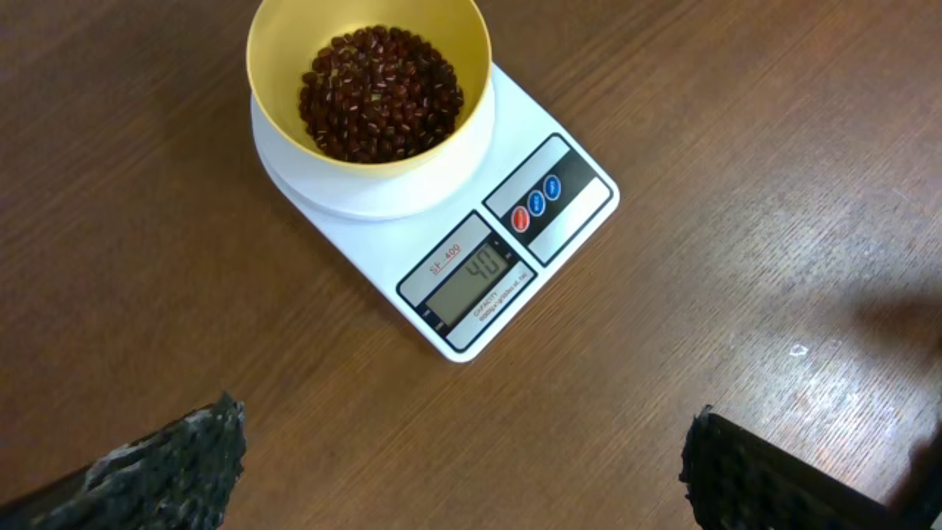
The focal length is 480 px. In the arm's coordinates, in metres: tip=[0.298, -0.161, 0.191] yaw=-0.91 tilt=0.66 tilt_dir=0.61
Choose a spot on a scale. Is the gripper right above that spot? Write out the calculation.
Scale: pixel (459, 233)
Going straight down, the gripper lands at: (456, 386)
Offset right in the picture ≈ 0.000 m
Offset up in the picture ≈ 0.090 m
Picture right, in the arm's axes = (cos(yaw), sin(yaw)) = (cos(-0.91), sin(-0.91)) = (0.614, -0.790)
Picture up, in the arm's axes = (-sin(yaw), cos(yaw)) = (0.790, 0.614)
Move = offset right * picture right + offset up * picture up = 0.000 * (0.614, -0.790) + 0.090 * (0.790, 0.614) = (0.071, 0.055) m
Target = tip + move = (0.298, -0.161) + (0.071, 0.055) = (0.369, -0.106) m
Length of the move = sqrt(0.071^2 + 0.055^2) = 0.090 m
Lined up (within 0.02 m)? 0.090 >= 0.02, so no
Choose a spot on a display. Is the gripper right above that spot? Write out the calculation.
Display: pixel (482, 270)
Going straight down, the gripper lands at: (456, 386)
Offset right in the picture ≈ 0.014 m
Offset up in the picture ≈ 0.068 m
Picture right, in the arm's axes = (cos(yaw), sin(yaw)) = (cos(-0.91), sin(-0.91)) = (0.614, -0.790)
Picture up, in the arm's axes = (-sin(yaw), cos(yaw)) = (0.790, 0.614)
Move = offset right * picture right + offset up * picture up = 0.014 * (0.614, -0.790) + 0.068 * (0.790, 0.614) = (0.062, 0.031) m
Target = tip + move = (0.298, -0.161) + (0.062, 0.031) = (0.360, -0.130) m
Length of the move = sqrt(0.062^2 + 0.031^2) = 0.069 m
Lined up (within 0.02 m)? 0.069 >= 0.02, so no
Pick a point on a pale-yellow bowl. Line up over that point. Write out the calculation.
Pale-yellow bowl: pixel (296, 24)
Going straight down, the gripper lands at: (456, 386)
Offset right in the picture ≈ -0.090 m
Offset up in the picture ≈ 0.190 m
Picture right, in the arm's axes = (cos(yaw), sin(yaw)) = (cos(-0.91), sin(-0.91)) = (0.614, -0.790)
Picture up, in the arm's axes = (-sin(yaw), cos(yaw)) = (0.790, 0.614)
Move = offset right * picture right + offset up * picture up = -0.090 * (0.614, -0.790) + 0.190 * (0.790, 0.614) = (0.095, 0.188) m
Target = tip + move = (0.298, -0.161) + (0.095, 0.188) = (0.393, 0.027) m
Length of the move = sqrt(0.095^2 + 0.188^2) = 0.211 m
Lined up to begin with (within 0.02 m)? 0.211 >= 0.02, so no
